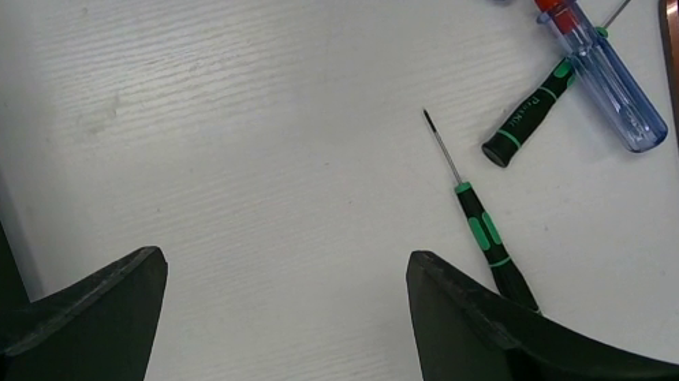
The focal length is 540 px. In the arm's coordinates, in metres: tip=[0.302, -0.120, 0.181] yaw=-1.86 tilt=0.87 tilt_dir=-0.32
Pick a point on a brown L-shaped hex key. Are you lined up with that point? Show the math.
Brown L-shaped hex key: at (675, 47)
Going straight down, the gripper lands at: (284, 225)
Error right in the image ≈ 0.226 m
Error up in the image ≈ 0.105 m
Image right, in the arm's axes = (cos(yaw), sin(yaw)) = (cos(-1.86), sin(-1.86)) = (-0.285, -0.958)
Image up, in the arm's axes = (-sin(yaw), cos(yaw)) = (0.958, -0.285)
Move = error right × image right + error up × image up = 0.226 × (-0.285, -0.958) + 0.105 × (0.958, -0.285) = (0.036, -0.246) m
Target = tip + move = (0.302, -0.120) + (0.036, -0.246) = (0.338, -0.366) m
Length of the move = √(0.036² + (-0.246)²) = 0.249 m
Lined up (within 0.02 m)? 0.249 ≥ 0.02, so no
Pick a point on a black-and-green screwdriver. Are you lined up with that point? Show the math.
Black-and-green screwdriver: at (511, 286)
Going straight down, the gripper lands at: (284, 225)
Error right in the image ≈ 0.130 m
Error up in the image ≈ -0.033 m
Image right, in the arm's axes = (cos(yaw), sin(yaw)) = (cos(-1.86), sin(-1.86)) = (-0.285, -0.958)
Image up, in the arm's axes = (-sin(yaw), cos(yaw)) = (0.958, -0.285)
Move = error right × image right + error up × image up = 0.130 × (-0.285, -0.958) + (-0.033) × (0.958, -0.285) = (-0.069, -0.115) m
Target = tip + move = (0.302, -0.120) + (-0.069, -0.115) = (0.233, -0.235) m
Length of the move = √((-0.069)² + (-0.115)²) = 0.134 m
Lined up (within 0.02 m)? 0.134 ≥ 0.02, so no
